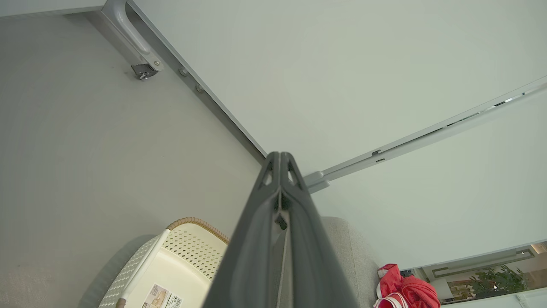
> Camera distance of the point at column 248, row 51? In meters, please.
0.709 meters.
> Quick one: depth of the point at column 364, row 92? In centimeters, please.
73.9 centimeters.
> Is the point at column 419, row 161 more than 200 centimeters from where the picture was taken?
No.
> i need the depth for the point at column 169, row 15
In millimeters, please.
671 millimeters.
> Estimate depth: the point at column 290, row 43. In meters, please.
0.677 meters.
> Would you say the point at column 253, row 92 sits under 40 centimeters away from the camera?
No.
